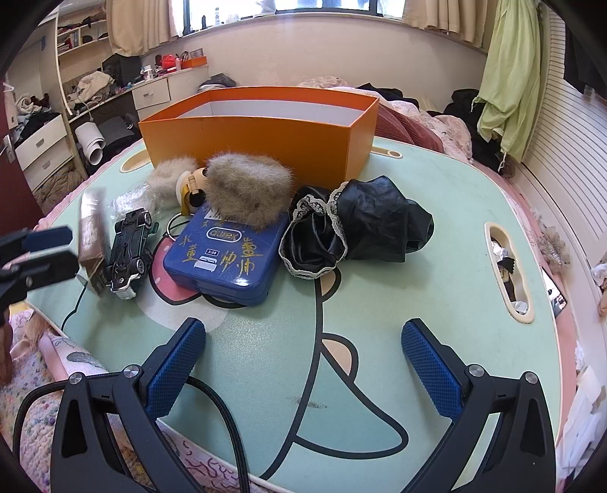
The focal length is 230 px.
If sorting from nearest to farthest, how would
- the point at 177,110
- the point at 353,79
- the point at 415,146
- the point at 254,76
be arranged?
1. the point at 177,110
2. the point at 415,146
3. the point at 353,79
4. the point at 254,76

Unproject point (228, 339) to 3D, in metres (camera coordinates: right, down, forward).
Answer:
(-0.038, 0.044, 0.111)

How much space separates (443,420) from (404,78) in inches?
57.91

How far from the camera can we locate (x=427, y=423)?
0.08 metres

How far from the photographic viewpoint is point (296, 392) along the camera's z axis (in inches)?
3.72

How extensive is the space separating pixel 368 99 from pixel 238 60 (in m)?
1.48

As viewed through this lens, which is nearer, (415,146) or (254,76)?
(415,146)

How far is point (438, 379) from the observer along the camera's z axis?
6.8 cm

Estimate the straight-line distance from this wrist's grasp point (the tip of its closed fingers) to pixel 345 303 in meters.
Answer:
0.03

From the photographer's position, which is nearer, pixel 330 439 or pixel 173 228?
pixel 330 439

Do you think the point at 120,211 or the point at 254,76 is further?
the point at 254,76

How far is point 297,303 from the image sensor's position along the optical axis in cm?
12.6

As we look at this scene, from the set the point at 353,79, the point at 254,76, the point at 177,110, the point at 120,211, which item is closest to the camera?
the point at 120,211

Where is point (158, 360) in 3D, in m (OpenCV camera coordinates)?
(-0.054, 0.040, 0.070)

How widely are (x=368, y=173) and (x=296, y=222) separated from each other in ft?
0.43

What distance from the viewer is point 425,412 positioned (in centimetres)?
8.3

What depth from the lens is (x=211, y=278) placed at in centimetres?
11.2

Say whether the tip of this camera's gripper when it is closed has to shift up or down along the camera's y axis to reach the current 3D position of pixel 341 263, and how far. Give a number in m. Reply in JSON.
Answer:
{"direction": "up", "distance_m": 0.031}

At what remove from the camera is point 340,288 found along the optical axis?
0.13 metres

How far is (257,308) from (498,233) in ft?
0.74

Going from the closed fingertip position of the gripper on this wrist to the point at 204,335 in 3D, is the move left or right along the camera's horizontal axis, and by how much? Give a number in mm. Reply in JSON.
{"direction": "left", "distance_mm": 52}

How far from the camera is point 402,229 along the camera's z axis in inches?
4.56

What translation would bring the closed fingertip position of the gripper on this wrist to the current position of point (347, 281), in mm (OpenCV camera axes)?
(25, -20, 7)

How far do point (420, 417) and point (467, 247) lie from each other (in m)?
0.14

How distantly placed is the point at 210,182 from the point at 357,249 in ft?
0.31

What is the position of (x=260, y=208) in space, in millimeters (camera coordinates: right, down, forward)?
(-23, -25, 125)

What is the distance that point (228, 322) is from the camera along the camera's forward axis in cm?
11.7
